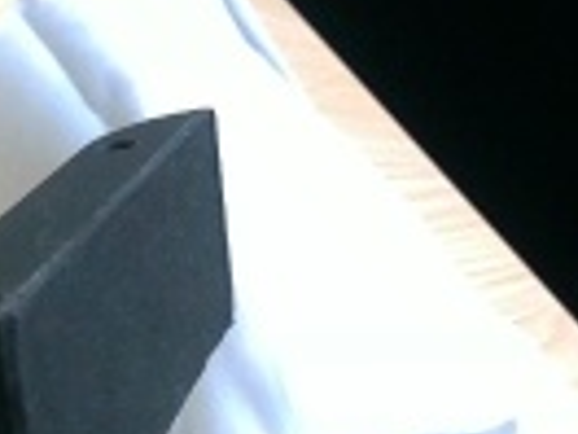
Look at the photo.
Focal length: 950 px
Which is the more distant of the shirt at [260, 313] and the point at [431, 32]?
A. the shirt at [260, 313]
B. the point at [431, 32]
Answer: B. the point at [431, 32]
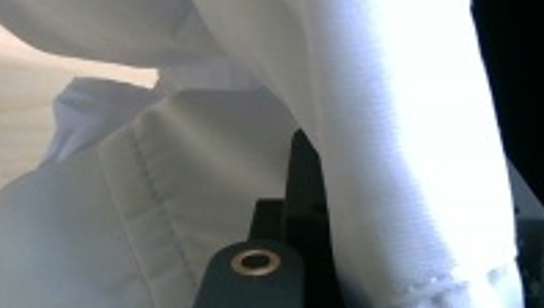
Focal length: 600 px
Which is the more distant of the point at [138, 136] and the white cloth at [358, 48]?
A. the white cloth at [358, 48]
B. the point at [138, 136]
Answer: B. the point at [138, 136]
